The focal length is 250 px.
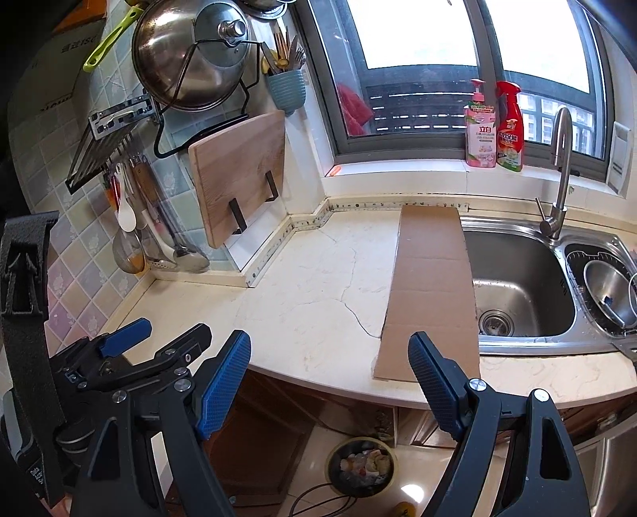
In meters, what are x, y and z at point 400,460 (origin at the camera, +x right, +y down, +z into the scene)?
(0.290, 0.748, 0.744)

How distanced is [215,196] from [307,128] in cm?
39.6

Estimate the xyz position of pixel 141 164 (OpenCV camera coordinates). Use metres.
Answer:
(-0.424, -0.245, 0.401)

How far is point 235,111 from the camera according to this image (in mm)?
495

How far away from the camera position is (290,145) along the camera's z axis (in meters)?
0.596

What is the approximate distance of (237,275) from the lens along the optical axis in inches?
23.60

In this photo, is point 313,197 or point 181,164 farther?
point 313,197

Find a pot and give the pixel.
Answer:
(191,60)

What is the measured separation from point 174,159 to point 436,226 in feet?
2.102

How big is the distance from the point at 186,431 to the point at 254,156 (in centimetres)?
54.4

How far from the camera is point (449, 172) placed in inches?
23.83

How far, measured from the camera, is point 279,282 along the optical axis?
595mm

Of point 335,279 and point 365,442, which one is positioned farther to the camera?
point 365,442

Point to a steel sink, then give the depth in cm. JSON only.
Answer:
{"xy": [522, 286], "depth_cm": 59.7}

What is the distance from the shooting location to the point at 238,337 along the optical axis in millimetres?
113

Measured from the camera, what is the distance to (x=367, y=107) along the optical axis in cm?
69.9

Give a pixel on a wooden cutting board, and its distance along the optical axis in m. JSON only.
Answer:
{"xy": [239, 179], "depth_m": 0.472}

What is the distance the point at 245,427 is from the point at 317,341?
1.233ft

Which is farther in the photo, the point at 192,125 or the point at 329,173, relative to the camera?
the point at 329,173

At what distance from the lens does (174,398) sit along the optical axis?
6.8 cm
